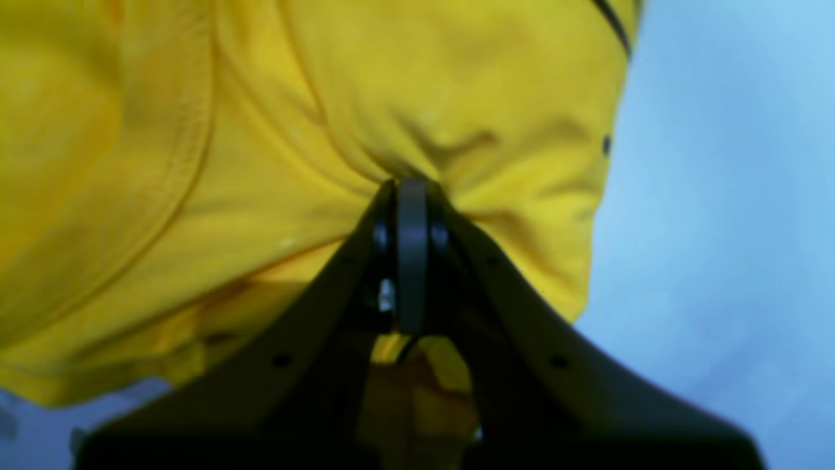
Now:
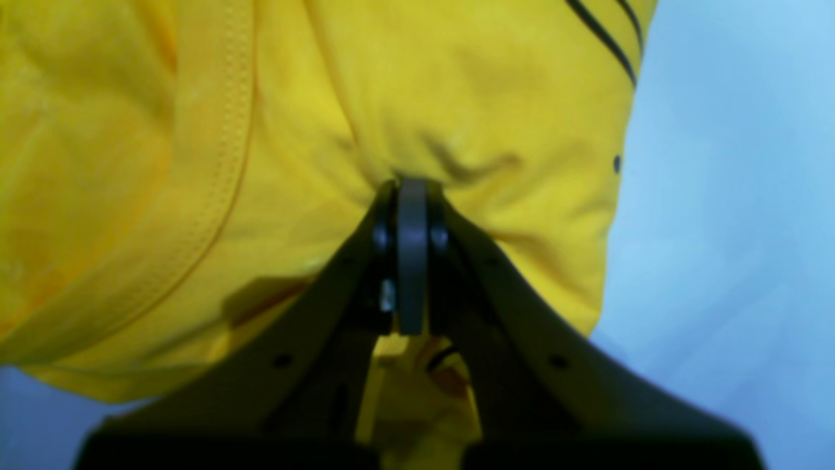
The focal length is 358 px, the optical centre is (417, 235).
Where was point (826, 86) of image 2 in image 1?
out of view
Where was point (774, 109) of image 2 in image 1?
out of view
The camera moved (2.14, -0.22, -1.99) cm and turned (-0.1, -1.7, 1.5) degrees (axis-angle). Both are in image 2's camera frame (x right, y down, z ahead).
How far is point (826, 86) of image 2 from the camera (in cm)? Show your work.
In image 1: out of view, so can't triangulate
Depth ~ 15.5 cm
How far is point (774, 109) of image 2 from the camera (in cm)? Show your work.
In image 1: out of view, so can't triangulate
Depth ~ 15.6 cm
